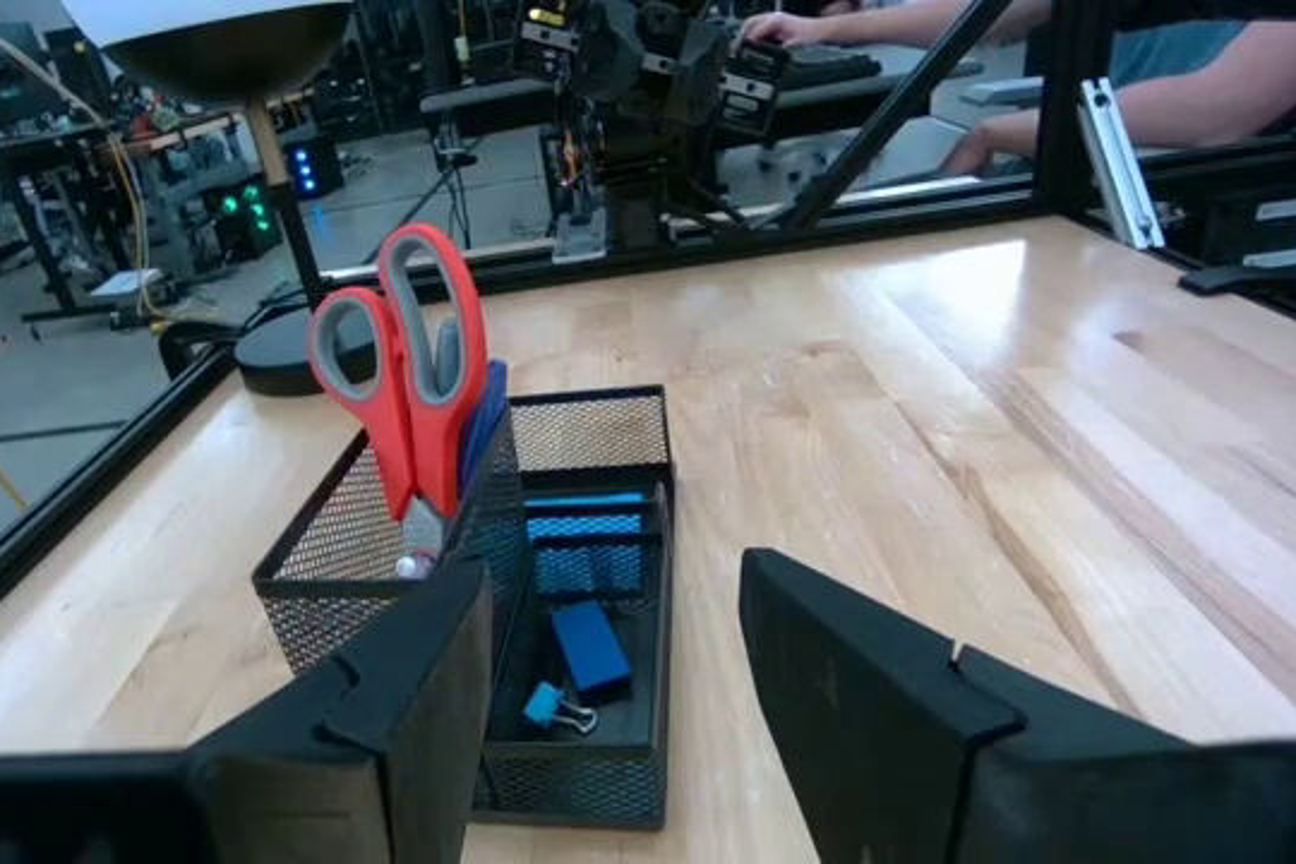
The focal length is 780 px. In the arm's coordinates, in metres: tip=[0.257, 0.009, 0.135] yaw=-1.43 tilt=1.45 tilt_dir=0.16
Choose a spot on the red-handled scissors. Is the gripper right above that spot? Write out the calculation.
Red-handled scissors: at (414, 406)
Spot straight below the gripper: below the picture
Offset right in the picture ≈ -0.062 m
Offset up in the picture ≈ 0.159 m
Picture right, in the arm's axes = (cos(yaw), sin(yaw)) = (cos(-1.43), sin(-1.43)) = (0.140, -0.990)
Picture up, in the arm's axes = (-sin(yaw), cos(yaw)) = (0.990, 0.140)
Move = offset right · picture right + offset up · picture up = -0.062 · (0.140, -0.990) + 0.159 · (0.990, 0.140) = (0.149, 0.084) m
Target = tip + move = (0.257, 0.009) + (0.149, 0.084) = (0.406, 0.093) m
Distance to move = √(0.149² + 0.084²) = 0.171 m
Lined up (within 0.02 m)? 0.171 ≥ 0.02, so no
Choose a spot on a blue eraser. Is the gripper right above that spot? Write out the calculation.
Blue eraser: at (584, 632)
Spot straight below the gripper: below the picture
Offset right in the picture ≈ -0.017 m
Offset up in the picture ≈ 0.154 m
Picture right, in the arm's axes = (cos(yaw), sin(yaw)) = (cos(-1.43), sin(-1.43)) = (0.140, -0.990)
Picture up, in the arm's axes = (-sin(yaw), cos(yaw)) = (0.990, 0.140)
Move = offset right · picture right + offset up · picture up = -0.017 · (0.140, -0.990) + 0.154 · (0.990, 0.140) = (0.150, 0.038) m
Target = tip + move = (0.257, 0.009) + (0.150, 0.038) = (0.407, 0.047) m
Distance to move = √(0.150² + 0.038²) = 0.155 m
Lined up (within 0.02 m)? 0.155 ≥ 0.02, so no
